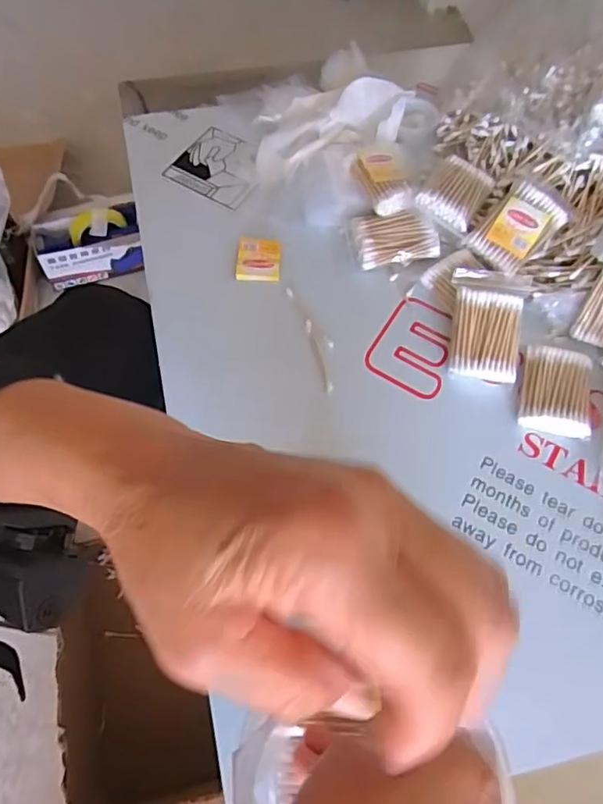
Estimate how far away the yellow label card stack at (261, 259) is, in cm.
53.6
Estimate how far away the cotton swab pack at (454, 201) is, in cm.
51.8
